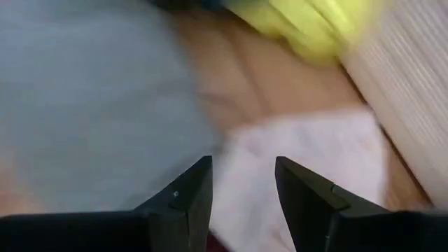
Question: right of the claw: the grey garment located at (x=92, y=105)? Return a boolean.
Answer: False

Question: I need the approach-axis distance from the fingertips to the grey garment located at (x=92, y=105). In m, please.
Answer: 0.038 m

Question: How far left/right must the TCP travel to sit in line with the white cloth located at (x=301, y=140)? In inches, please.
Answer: Right 2.0 in

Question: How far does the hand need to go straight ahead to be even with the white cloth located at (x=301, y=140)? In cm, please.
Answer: 8.3 cm

